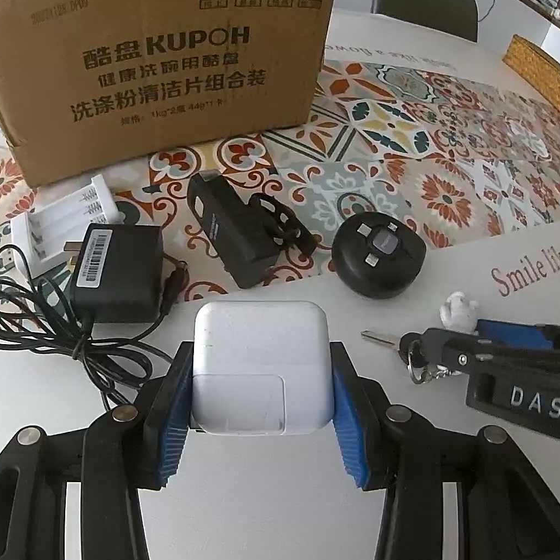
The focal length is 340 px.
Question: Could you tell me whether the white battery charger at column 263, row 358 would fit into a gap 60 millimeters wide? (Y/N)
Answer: Y

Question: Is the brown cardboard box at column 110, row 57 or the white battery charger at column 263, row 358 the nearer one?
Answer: the white battery charger

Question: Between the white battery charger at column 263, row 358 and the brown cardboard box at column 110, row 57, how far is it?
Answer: approximately 7.3 inches

